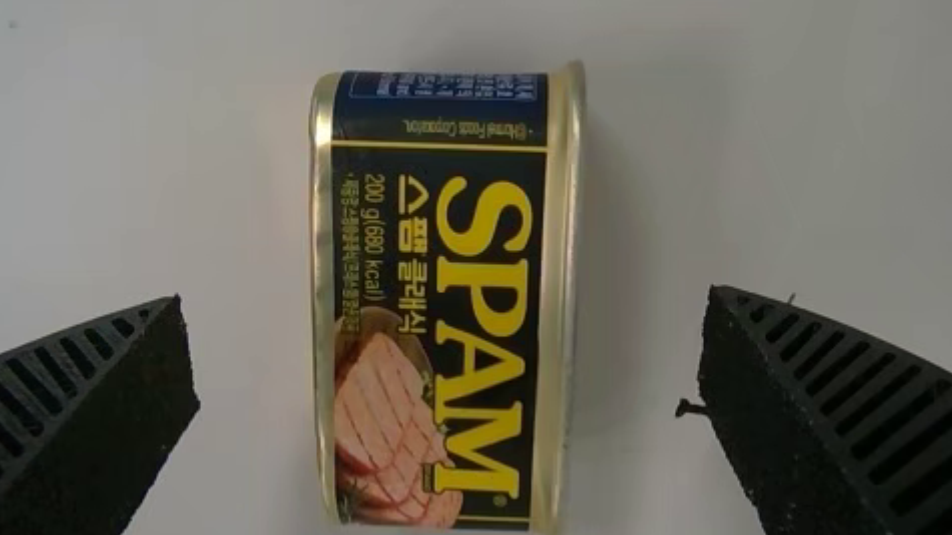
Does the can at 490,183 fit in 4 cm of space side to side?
No.
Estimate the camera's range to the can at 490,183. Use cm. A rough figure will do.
Around 15 cm.
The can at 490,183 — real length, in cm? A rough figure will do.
Around 9 cm.
